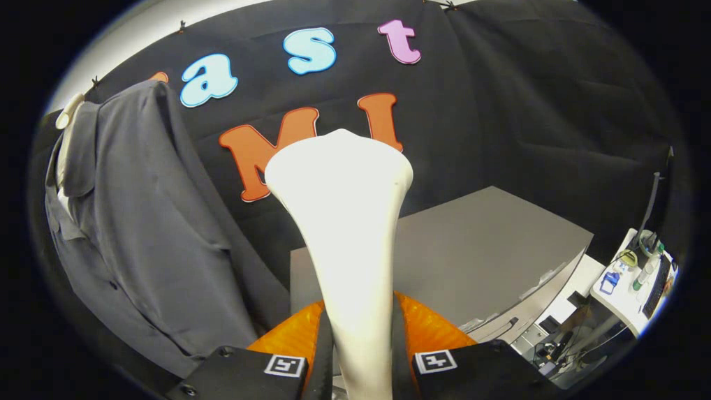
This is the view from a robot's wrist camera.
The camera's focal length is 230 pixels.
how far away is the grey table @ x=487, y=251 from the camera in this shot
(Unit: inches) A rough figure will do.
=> 13 inches
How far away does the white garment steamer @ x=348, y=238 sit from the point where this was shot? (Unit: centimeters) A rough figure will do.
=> 12 centimeters
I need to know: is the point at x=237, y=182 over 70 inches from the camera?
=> Nope
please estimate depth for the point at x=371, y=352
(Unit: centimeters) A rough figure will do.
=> 10 centimeters
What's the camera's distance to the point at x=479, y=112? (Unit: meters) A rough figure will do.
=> 1.05 meters
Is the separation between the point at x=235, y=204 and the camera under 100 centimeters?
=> Yep
